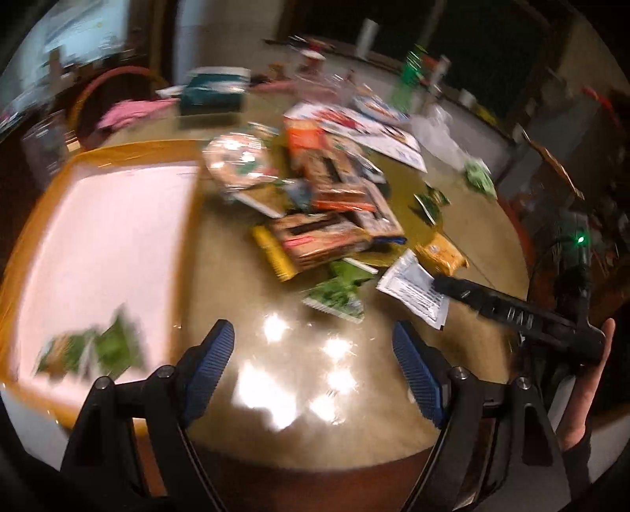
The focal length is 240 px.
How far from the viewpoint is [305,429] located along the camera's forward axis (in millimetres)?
174

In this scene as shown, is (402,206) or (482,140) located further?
(482,140)

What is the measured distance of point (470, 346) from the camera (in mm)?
256

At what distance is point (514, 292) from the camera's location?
13.53 inches

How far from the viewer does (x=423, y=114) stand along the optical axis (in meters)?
0.671

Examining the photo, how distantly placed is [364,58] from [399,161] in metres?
1.247

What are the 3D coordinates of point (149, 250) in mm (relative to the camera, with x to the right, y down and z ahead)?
(-160, -10, 198)

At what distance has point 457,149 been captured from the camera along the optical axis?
0.471m

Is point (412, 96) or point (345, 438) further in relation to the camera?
point (412, 96)

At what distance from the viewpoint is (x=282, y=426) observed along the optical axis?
0.172 meters

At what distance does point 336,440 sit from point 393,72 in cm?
173.0

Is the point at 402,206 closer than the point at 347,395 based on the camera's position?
No

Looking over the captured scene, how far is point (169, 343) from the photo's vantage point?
0.134m

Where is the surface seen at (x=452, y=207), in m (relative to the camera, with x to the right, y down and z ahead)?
(0.289, -0.109, 0.434)

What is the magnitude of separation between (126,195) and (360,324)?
317mm

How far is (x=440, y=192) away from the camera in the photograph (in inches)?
13.35

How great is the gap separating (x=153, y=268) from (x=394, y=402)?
266 mm

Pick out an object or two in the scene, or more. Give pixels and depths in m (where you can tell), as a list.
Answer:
- crumpled pink cloth (134, 112): 0.374 m
- dark green tissue box (213, 95): 0.358 m
- dark window (492, 51)
- large round table (252, 315): 0.227 m
